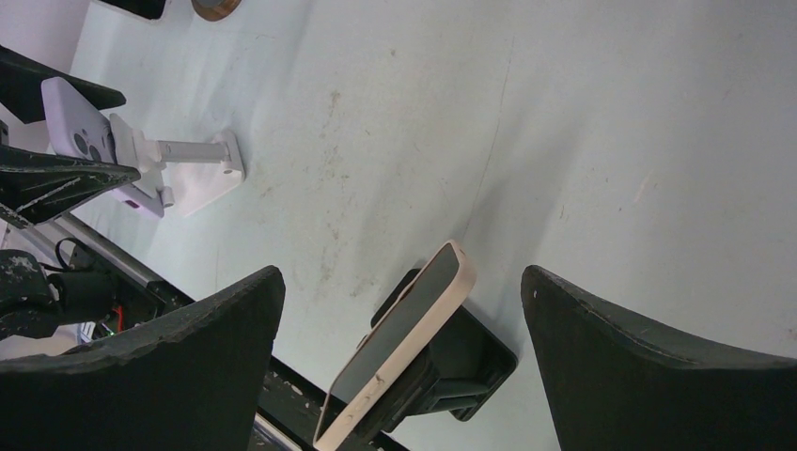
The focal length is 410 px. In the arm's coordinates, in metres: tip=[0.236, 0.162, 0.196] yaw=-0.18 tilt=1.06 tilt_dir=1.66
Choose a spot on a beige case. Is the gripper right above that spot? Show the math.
Beige case: at (424, 331)
Spot straight below the gripper: (465, 273)
Gap right in the image ~ -0.024 m
Gap up in the image ~ -0.032 m
Image right, in the arm's axes = (cos(yaw), sin(yaw)) = (cos(-0.18), sin(-0.18)) = (0.984, -0.179)
Image up, in the arm's axes = (-sin(yaw), cos(yaw)) = (0.179, 0.984)
Move = gap right * image right + gap up * image up = -0.024 * (0.984, -0.179) + (-0.032) * (0.179, 0.984) = (-0.029, -0.027) m
New position = tip + move = (0.236, 0.162) + (-0.029, -0.027) = (0.207, 0.135) m
Length of the move = sqrt((-0.029)**2 + (-0.027)**2) = 0.040 m
Lined up (within 0.02 m)? 0.040 >= 0.02, so no
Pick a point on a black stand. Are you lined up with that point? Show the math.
Black stand: at (452, 378)
Spot straight below the gripper: (465, 273)
Gap right in the image ~ -0.025 m
Gap up in the image ~ -0.069 m
Image right, in the arm's axes = (cos(yaw), sin(yaw)) = (cos(-0.18), sin(-0.18)) = (0.984, -0.179)
Image up, in the arm's axes = (-sin(yaw), cos(yaw)) = (0.179, 0.984)
Move = gap right * image right + gap up * image up = -0.025 * (0.984, -0.179) + (-0.069) * (0.179, 0.984) = (-0.037, -0.063) m
New position = tip + move = (0.236, 0.162) + (-0.037, -0.063) = (0.199, 0.099) m
Length of the move = sqrt((-0.037)**2 + (-0.063)**2) = 0.073 m
Lined up (within 0.02 m)? 0.073 >= 0.02, so no
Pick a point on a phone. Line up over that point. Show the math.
Phone: at (432, 296)
Spot straight below the gripper: (465, 273)
Gap right in the image ~ -0.022 m
Gap up in the image ~ -0.013 m
Image right, in the arm's axes = (cos(yaw), sin(yaw)) = (cos(-0.18), sin(-0.18)) = (0.984, -0.179)
Image up, in the arm's axes = (-sin(yaw), cos(yaw)) = (0.179, 0.984)
Move = gap right * image right + gap up * image up = -0.022 * (0.984, -0.179) + (-0.013) * (0.179, 0.984) = (-0.024, -0.009) m
New position = tip + move = (0.236, 0.162) + (-0.024, -0.009) = (0.212, 0.153) m
Length of the move = sqrt((-0.024)**2 + (-0.009)**2) = 0.026 m
Already lined up (within 0.02 m)? 0.026 >= 0.02, so no
